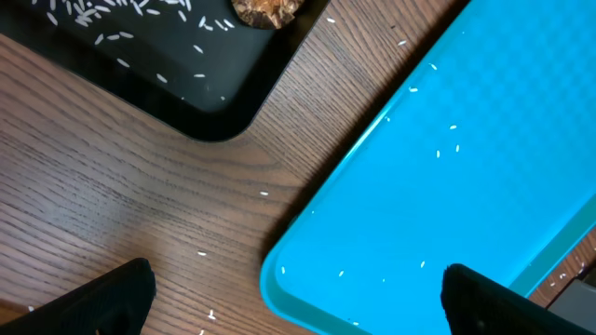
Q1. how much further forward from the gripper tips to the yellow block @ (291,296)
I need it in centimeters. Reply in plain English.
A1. I can't answer that: there isn't a yellow block in the photo.

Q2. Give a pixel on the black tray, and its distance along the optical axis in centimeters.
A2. (214,117), 19.3 cm

